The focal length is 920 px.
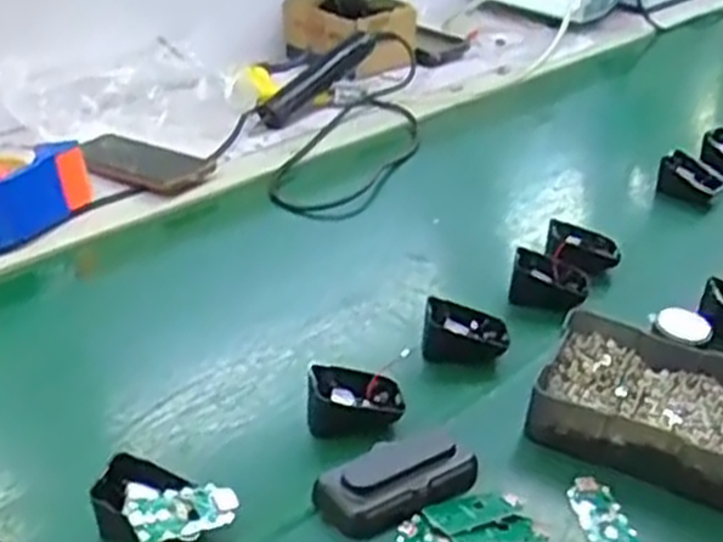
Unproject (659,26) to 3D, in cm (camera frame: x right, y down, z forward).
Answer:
(52.3, -43.0, 163.5)

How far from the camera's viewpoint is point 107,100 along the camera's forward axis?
1.079 metres

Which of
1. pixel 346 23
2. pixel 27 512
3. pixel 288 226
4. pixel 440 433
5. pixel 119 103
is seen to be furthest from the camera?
pixel 346 23

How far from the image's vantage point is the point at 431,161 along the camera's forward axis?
3.706 feet

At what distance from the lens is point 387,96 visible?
1.225 meters

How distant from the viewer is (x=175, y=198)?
37.24 inches

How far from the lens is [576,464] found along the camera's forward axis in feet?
2.051

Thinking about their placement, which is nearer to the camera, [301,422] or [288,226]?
[301,422]

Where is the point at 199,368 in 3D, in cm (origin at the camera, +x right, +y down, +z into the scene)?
(-12.6, 7.7, 72.2)

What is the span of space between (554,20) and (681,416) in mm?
1051

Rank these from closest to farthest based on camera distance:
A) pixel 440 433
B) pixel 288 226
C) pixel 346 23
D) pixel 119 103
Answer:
1. pixel 440 433
2. pixel 288 226
3. pixel 119 103
4. pixel 346 23

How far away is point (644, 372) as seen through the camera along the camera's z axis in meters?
0.693

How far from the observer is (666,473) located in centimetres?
61.2

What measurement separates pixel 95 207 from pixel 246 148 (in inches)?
9.23

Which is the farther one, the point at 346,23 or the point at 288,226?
the point at 346,23

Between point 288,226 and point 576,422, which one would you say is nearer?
point 576,422

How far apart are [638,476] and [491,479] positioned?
0.102 metres

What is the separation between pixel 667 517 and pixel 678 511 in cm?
1.1

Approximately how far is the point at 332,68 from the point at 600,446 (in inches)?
26.97

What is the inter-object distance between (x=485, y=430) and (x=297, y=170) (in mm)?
515

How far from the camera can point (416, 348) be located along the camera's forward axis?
730mm

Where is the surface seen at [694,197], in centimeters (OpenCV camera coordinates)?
(36.9, -8.1, 102.4)

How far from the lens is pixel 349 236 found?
3.191 ft
